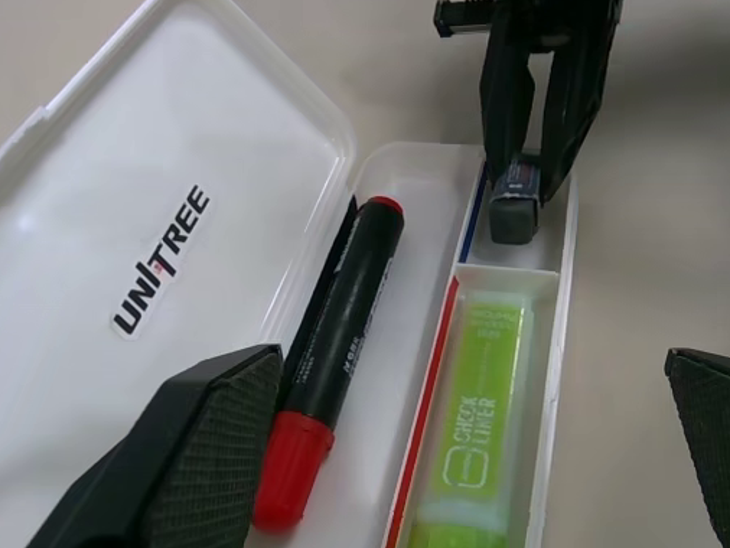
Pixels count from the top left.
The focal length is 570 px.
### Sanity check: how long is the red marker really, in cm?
11.1 cm

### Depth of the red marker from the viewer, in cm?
16.1 cm

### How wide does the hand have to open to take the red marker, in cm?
1.5 cm

